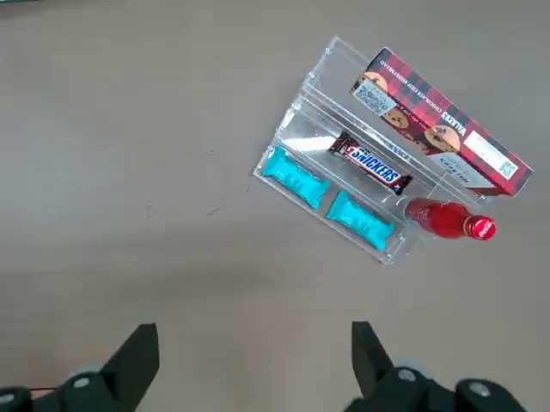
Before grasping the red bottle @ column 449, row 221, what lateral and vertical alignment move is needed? 0.235 meters right, 0.004 meters up.
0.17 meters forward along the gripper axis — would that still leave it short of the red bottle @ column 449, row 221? Yes.
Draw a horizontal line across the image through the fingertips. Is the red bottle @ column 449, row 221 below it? No.
